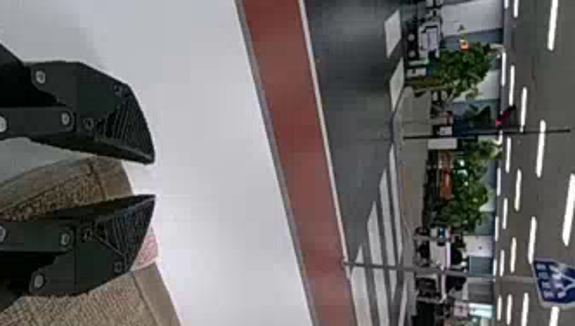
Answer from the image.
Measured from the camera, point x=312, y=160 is 297.7 cm away.
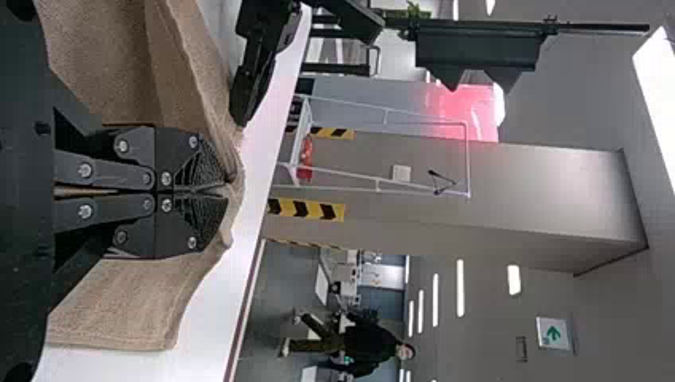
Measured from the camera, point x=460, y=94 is 275.2 cm away.
